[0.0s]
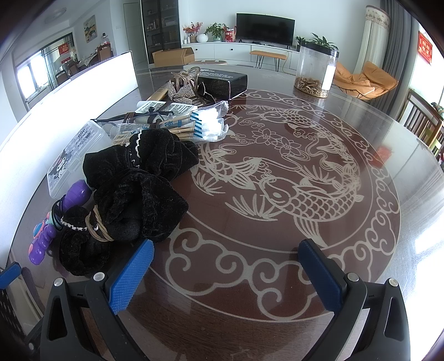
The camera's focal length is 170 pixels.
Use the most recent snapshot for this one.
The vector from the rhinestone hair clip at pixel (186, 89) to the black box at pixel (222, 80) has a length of 5.7 centimeters.
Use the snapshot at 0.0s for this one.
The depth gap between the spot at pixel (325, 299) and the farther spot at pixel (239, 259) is 4.8 centimeters.
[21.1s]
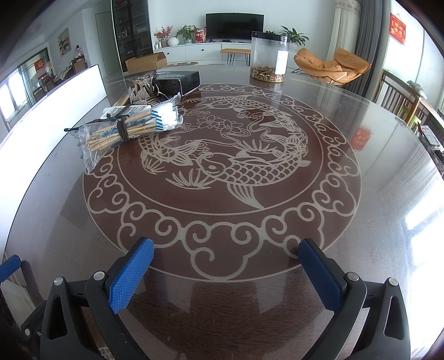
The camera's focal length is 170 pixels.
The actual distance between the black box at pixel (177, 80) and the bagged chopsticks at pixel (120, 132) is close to 14.0 centimeters.
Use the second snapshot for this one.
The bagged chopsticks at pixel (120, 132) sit 16.6 centimeters from the camera.
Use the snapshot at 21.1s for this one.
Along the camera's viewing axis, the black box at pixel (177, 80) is 23.3 centimeters out.
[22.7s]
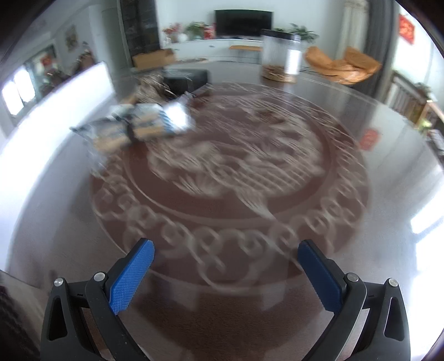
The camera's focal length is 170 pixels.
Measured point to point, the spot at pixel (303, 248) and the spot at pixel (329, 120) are 21.8 centimeters apart.
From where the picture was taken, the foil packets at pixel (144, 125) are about 17.1 centimeters away.
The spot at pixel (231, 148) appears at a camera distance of 17.5 centimeters.
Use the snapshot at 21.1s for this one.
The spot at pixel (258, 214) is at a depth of 13.1 centimeters.
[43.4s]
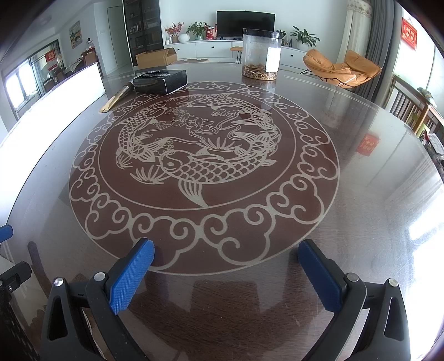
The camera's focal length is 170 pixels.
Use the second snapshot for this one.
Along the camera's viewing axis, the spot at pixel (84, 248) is 10.7 centimeters out.
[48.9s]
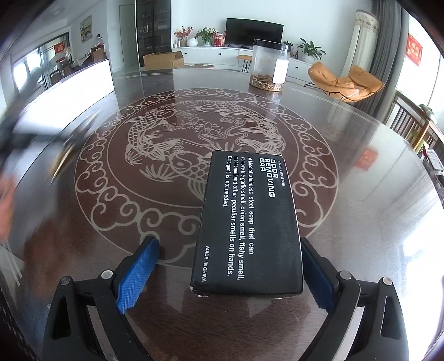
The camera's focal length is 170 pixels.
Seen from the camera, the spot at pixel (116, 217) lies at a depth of 12.9 centimeters.
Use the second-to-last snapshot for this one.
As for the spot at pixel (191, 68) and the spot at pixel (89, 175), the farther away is the spot at pixel (191, 68).
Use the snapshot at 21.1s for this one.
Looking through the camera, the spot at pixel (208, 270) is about 10.6 centimeters away.
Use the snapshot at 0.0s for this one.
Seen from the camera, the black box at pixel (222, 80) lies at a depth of 22.1 centimeters.
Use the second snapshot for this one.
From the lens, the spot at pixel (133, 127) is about 17.1 centimeters away.
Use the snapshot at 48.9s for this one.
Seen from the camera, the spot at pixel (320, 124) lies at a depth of 25.5 centimeters.
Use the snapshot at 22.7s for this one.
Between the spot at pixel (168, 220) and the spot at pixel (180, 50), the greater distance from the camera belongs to the spot at pixel (180, 50).
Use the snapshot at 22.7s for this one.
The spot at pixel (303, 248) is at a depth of 10.1 centimeters.
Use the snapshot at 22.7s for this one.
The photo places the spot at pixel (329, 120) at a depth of 21.6 centimeters.
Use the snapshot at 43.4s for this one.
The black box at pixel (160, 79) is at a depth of 23.7 centimeters.
